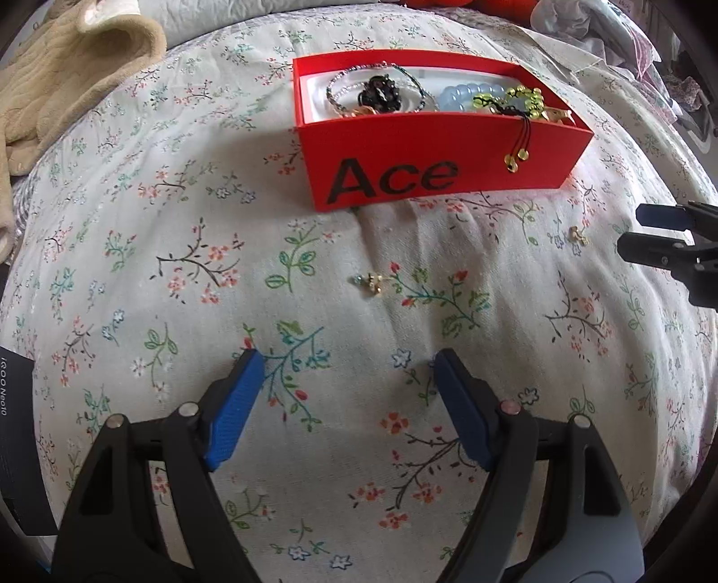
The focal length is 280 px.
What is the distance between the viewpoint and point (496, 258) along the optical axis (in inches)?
4.80

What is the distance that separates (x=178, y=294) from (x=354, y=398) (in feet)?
0.337

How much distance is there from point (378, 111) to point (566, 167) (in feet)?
0.420

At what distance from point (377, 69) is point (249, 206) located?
12.4 cm

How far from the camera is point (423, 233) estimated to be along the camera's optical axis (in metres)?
0.136

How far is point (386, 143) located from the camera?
0.109 meters

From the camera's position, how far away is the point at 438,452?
0.094 meters

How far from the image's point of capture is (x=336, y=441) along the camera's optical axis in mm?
100

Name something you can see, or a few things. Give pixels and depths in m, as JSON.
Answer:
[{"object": "dark charm", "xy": [379, 92], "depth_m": 0.121}, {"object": "open box", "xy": [431, 166], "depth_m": 0.125}, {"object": "floral-print bedspread", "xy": [180, 269], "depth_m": 0.132}]

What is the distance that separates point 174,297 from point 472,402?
0.143m

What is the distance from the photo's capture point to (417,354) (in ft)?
0.381

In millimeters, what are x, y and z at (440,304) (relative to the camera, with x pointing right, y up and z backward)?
(44, -10, -125)

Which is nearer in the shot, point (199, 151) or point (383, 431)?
point (383, 431)

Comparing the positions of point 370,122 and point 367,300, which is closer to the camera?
point 370,122

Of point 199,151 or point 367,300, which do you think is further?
point 199,151

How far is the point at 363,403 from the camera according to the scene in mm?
107

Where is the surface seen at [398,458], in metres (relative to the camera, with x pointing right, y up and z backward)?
(0.021, -0.071, -0.095)

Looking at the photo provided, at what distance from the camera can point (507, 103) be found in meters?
0.124
